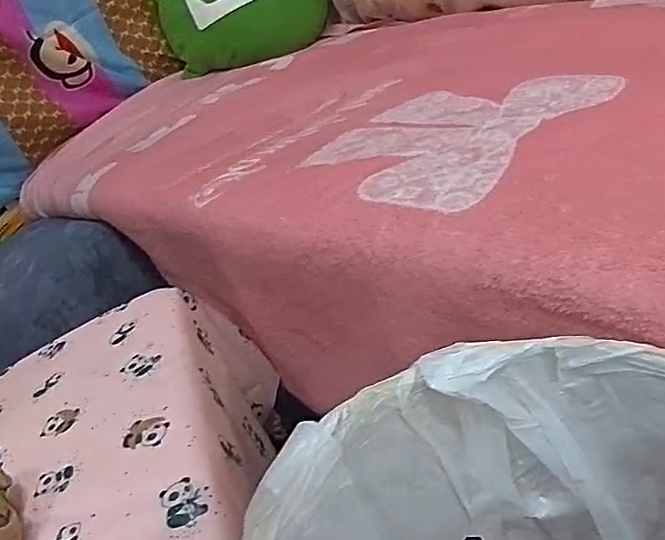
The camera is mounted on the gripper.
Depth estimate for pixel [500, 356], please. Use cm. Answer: 29.6 cm
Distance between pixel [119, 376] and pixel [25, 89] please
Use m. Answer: 0.856 m
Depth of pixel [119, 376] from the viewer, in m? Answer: 0.449 m
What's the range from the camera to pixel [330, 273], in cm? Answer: 45.4 cm
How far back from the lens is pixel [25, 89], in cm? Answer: 105.1 cm
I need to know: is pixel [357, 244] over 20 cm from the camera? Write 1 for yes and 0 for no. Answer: 1
